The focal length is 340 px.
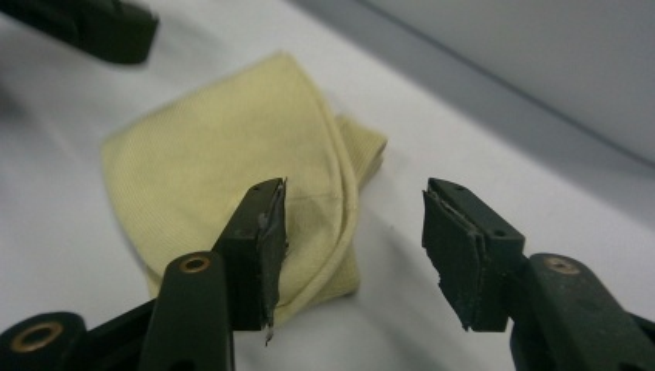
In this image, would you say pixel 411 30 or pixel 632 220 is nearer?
pixel 632 220

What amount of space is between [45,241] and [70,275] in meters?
0.020

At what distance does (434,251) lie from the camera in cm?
8.6

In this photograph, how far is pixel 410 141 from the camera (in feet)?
0.483

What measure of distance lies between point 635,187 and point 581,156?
21 millimetres

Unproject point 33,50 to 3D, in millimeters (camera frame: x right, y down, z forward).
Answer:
(-161, -74, 183)

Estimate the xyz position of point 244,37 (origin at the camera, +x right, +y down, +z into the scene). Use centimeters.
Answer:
(-4.6, -8.2, 18.6)

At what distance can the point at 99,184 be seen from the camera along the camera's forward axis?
0.141 metres

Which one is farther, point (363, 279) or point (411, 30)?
point (411, 30)

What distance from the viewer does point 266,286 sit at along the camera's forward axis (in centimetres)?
6.7

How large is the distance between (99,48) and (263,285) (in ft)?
0.324

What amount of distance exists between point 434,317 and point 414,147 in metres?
0.069

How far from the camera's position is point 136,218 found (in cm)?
10.8

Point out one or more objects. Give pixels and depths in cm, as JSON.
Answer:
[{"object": "cloth", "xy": [224, 147], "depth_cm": 11.7}]

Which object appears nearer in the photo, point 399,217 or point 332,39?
point 399,217

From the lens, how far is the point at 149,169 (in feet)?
0.387

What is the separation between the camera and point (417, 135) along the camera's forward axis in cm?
14.9

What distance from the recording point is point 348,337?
4.28 inches
